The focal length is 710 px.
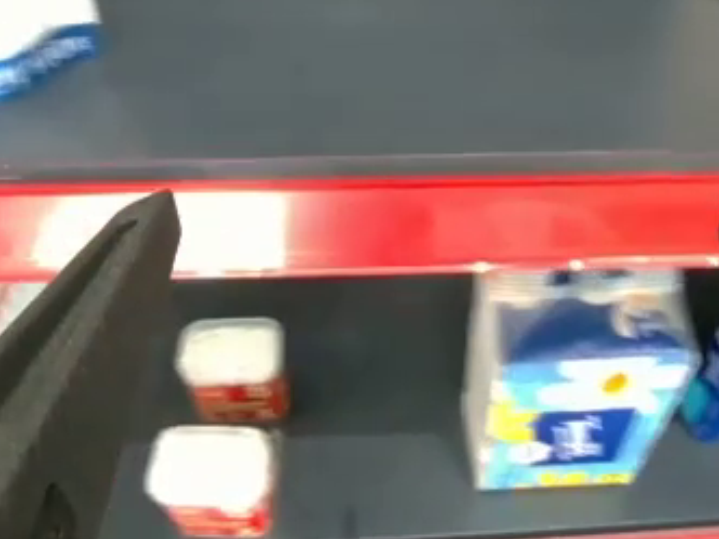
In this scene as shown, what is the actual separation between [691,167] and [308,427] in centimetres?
47.3

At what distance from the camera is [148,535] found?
2.042 feet

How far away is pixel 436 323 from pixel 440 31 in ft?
1.455

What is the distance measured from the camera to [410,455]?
65.4cm

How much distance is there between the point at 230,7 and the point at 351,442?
429 mm

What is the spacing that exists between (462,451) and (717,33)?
17.05 inches

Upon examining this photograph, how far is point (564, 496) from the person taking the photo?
62.2cm

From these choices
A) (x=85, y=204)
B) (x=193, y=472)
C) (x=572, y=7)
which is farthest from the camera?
(x=193, y=472)

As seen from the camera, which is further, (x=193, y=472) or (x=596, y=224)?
(x=193, y=472)

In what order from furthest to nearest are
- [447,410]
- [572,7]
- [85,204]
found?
[447,410], [572,7], [85,204]

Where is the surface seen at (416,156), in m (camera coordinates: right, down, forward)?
(0.023, -0.045, 0.281)

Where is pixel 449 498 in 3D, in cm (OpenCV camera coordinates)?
(7.9, 20.0, 62.7)

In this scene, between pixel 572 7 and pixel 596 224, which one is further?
pixel 572 7

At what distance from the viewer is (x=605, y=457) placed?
582 mm

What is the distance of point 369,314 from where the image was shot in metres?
0.756

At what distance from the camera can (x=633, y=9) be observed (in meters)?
0.350

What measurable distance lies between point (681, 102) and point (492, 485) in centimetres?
40.7

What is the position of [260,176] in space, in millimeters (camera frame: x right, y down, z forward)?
(-39, -37, 283)

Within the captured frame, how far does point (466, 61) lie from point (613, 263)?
0.373 ft

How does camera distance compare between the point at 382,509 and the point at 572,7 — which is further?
the point at 382,509

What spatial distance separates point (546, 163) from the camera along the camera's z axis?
28.1 cm

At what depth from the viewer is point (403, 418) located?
2.225 ft

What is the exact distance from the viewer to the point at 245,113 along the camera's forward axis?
11.81 inches
